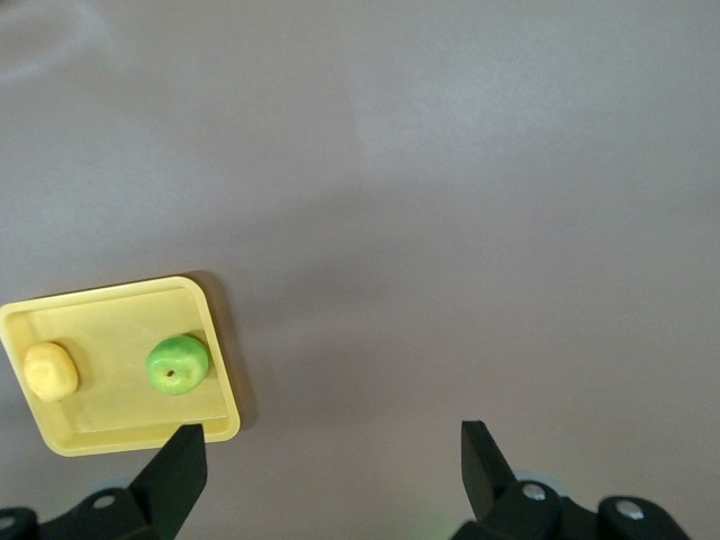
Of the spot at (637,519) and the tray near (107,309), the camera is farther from the tray near (107,309).
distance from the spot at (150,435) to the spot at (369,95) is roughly 608 mm
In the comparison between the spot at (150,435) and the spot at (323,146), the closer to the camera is the spot at (323,146).
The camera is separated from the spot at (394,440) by 665 mm.
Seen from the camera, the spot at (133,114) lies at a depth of 567 mm.
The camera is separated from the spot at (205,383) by 665 mm.
